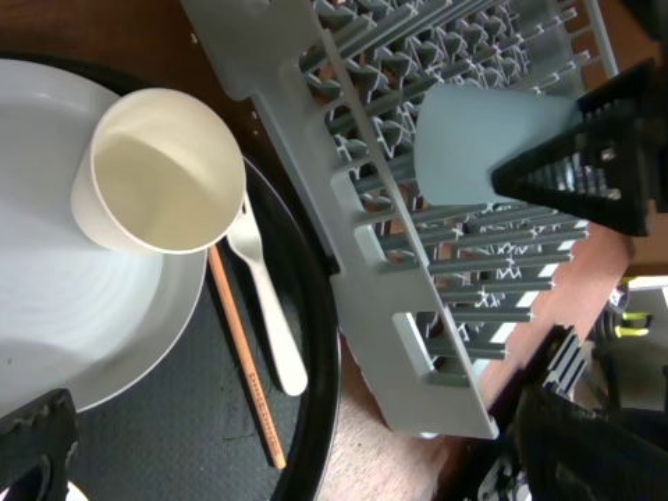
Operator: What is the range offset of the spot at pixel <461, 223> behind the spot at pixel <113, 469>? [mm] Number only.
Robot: 233
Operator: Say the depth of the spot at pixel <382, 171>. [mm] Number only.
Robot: 285
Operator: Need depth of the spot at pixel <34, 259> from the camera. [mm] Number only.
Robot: 236
